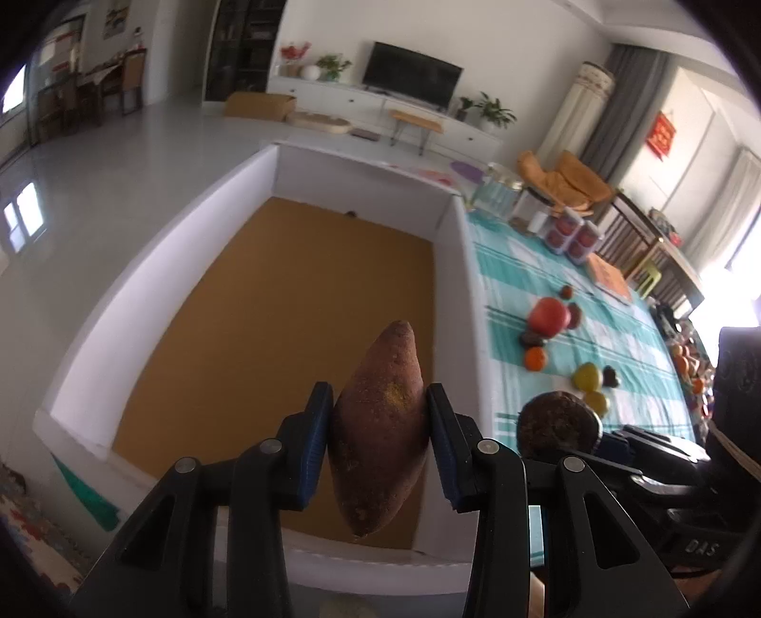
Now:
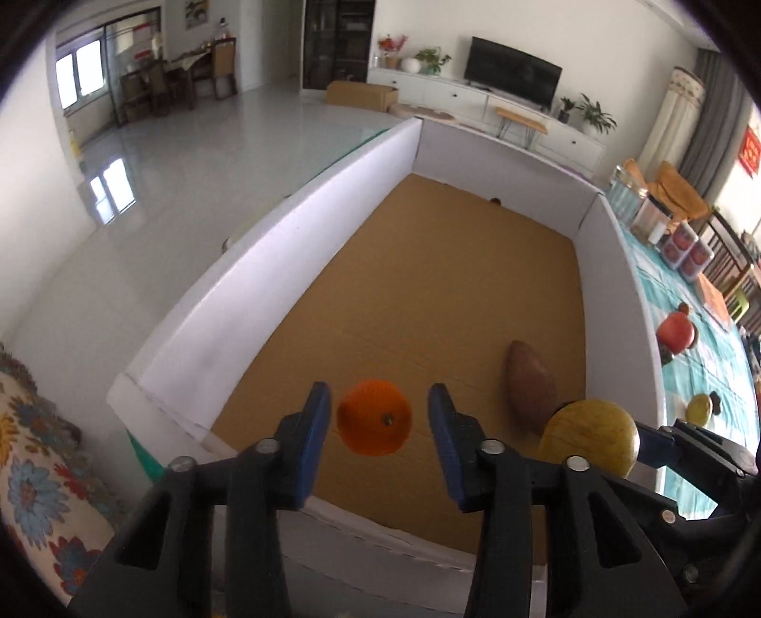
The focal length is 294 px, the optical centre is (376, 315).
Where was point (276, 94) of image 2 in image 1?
[179, 108]
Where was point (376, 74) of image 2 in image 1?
[276, 83]
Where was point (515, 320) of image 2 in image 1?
[356, 327]
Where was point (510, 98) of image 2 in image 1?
[407, 100]
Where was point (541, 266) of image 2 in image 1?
[390, 272]
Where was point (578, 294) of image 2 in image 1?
[429, 294]
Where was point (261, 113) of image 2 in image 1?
[163, 128]
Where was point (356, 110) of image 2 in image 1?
[254, 121]
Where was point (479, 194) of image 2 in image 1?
[335, 209]
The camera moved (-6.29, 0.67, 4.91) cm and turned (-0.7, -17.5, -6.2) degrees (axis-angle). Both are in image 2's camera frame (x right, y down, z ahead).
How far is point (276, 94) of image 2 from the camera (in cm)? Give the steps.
Match in image 1: (179, 108)
Lens distortion: too large to triangulate
Depth by eye ≈ 261.6 cm
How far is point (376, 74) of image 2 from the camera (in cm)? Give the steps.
Match in image 1: (276, 83)
Lens distortion: too large to triangulate
Depth by eye ≈ 214.5 cm
